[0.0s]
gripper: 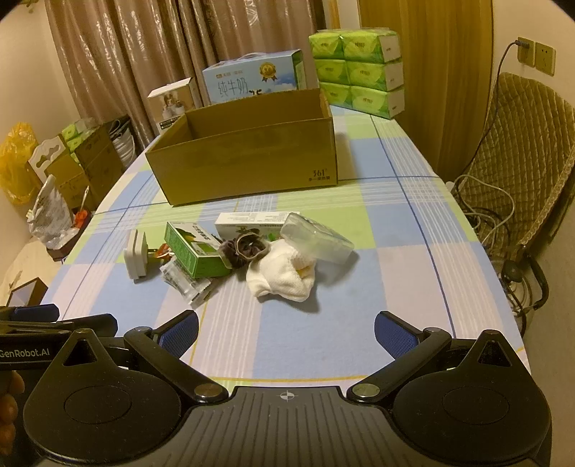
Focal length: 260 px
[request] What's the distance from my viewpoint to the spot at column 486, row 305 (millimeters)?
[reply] 254 mm
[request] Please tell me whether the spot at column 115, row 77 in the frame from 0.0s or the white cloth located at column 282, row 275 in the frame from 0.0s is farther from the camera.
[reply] the spot at column 115, row 77 in the frame from 0.0s
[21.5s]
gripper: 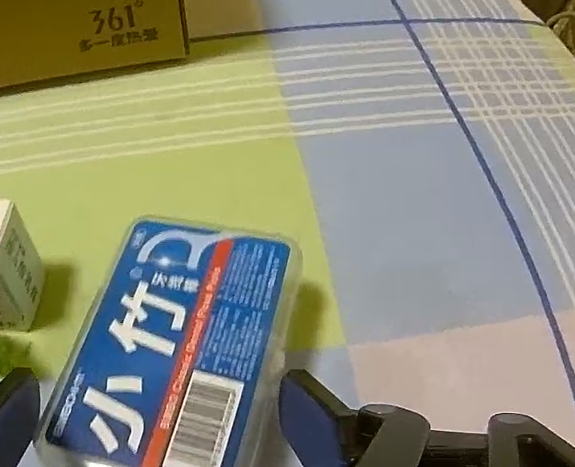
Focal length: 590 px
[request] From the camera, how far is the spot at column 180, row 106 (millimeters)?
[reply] 259 mm
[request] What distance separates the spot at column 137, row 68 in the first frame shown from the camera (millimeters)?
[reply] 1220 mm
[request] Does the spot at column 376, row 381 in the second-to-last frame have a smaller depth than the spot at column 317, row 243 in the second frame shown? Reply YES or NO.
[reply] YES
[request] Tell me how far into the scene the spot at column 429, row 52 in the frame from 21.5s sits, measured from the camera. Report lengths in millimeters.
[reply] 284 mm
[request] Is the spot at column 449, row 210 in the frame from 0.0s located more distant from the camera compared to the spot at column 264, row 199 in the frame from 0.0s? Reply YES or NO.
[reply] NO
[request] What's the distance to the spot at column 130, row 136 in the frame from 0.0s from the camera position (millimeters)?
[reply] 1423 mm
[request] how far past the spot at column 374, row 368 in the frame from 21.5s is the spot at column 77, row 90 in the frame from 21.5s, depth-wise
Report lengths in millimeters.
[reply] 82 mm
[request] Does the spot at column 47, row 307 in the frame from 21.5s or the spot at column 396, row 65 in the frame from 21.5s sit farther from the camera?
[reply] the spot at column 396, row 65 in the frame from 21.5s
